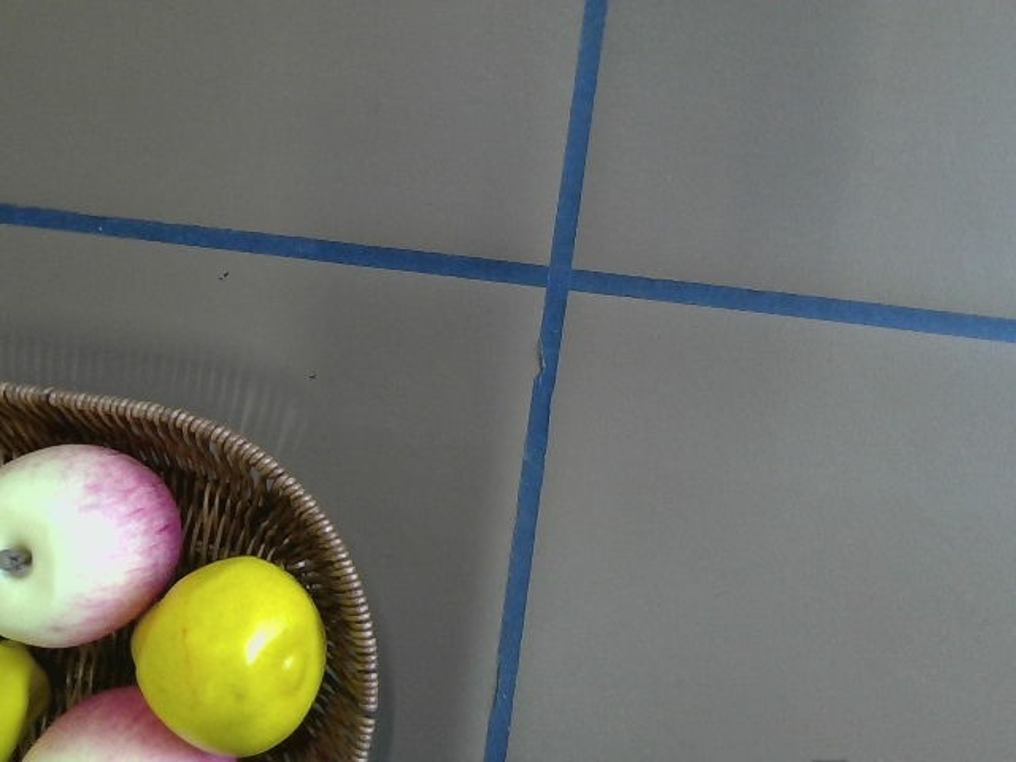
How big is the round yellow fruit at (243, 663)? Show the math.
Actual span ≈ 7.2 cm
Edge pixels: (169, 590), (301, 721)
Apparent span = √((301 − 169)² + (721 − 590)²) = 186 px
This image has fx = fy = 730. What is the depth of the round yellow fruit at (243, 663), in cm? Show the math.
Depth = focal length × actual span / apparent span = 730 × 7.2 / 186 = 28.3 cm
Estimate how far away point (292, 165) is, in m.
0.34
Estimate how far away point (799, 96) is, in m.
0.33
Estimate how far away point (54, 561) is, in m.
0.27
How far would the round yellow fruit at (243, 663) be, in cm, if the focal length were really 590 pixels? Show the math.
Depth = focal length × actual span / apparent span = 590 × 7.2 / 186 = 22.8 cm
